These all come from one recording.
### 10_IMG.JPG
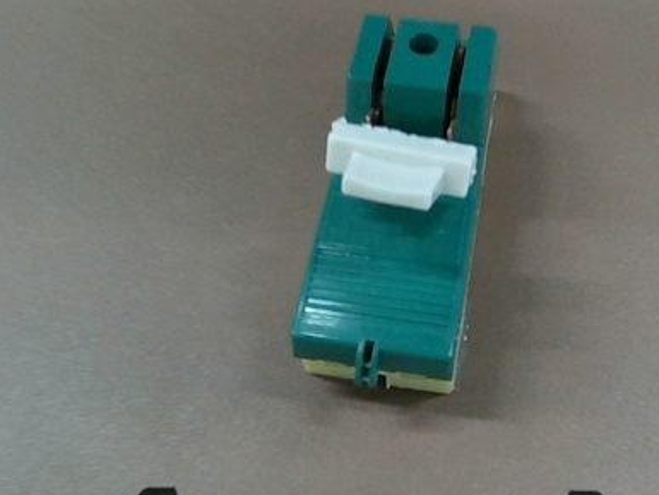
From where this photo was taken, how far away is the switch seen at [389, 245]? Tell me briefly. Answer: It's about 18.3 centimeters away.
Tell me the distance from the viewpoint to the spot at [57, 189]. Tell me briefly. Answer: Looks like 24.7 centimeters.
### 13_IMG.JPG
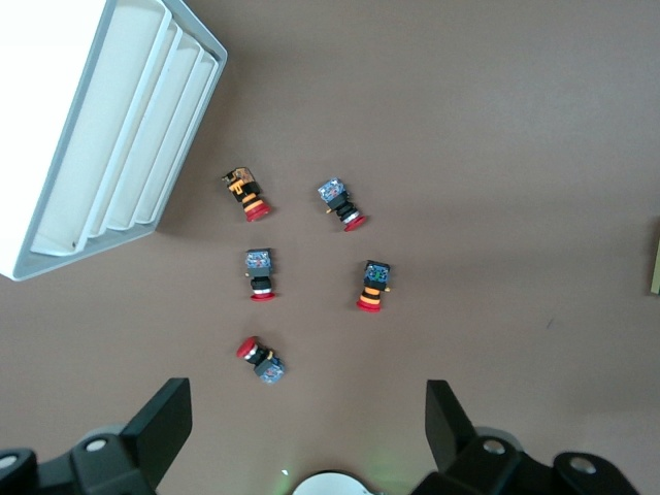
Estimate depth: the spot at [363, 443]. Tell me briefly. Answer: Depth: 69.3 centimeters.
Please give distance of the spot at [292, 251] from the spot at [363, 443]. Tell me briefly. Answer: About 36.1 centimeters.
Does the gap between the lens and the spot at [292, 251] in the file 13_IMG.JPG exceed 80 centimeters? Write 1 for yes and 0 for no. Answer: 0
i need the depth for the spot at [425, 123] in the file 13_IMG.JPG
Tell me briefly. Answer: About 58.6 centimeters.
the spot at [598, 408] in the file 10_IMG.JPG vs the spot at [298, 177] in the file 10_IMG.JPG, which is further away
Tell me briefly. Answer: Farther: the spot at [298, 177] in the file 10_IMG.JPG
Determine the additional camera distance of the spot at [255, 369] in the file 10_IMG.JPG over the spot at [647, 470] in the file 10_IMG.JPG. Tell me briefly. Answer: The gap is 3.1 centimeters.
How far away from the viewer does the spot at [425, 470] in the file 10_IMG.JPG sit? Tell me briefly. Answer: About 18.0 centimeters.
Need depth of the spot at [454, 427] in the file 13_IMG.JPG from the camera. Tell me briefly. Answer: I'd estimate 11.6 centimeters.
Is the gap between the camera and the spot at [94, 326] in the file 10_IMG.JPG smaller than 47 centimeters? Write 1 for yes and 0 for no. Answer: 1
